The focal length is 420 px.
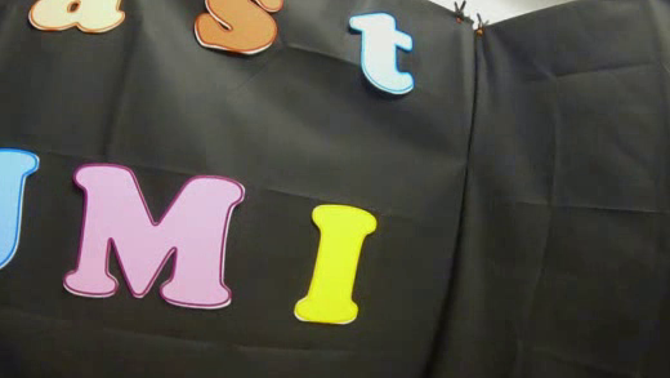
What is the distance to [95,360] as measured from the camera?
702 mm

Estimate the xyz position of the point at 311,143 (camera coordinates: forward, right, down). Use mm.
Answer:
(981, -54, -121)

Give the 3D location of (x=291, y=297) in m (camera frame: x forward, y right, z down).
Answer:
(0.906, -0.093, 0.277)

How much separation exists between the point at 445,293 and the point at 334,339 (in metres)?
0.363

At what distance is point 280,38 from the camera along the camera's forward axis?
0.997 meters

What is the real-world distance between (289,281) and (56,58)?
0.791 metres

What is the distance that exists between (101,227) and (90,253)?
0.066 m

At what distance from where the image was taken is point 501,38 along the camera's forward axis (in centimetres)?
121.5

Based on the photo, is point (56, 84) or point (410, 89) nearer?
point (56, 84)

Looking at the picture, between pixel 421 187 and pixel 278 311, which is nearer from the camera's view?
pixel 278 311

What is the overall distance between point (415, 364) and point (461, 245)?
1.280 ft

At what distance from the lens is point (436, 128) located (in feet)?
3.851

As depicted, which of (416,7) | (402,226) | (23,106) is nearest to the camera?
(23,106)

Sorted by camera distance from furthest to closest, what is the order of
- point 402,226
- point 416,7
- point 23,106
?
point 416,7
point 402,226
point 23,106

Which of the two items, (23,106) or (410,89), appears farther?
(410,89)

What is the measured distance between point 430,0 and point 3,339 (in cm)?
174.7

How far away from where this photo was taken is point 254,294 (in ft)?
2.853

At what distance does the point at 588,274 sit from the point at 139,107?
1.069 meters

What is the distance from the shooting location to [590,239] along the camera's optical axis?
2.677ft

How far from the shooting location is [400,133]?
1.109 meters

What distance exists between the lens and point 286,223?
92.4 centimetres

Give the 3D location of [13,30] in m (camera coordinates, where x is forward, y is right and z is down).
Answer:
(0.675, -0.697, -0.454)

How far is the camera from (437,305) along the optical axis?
3.568 feet
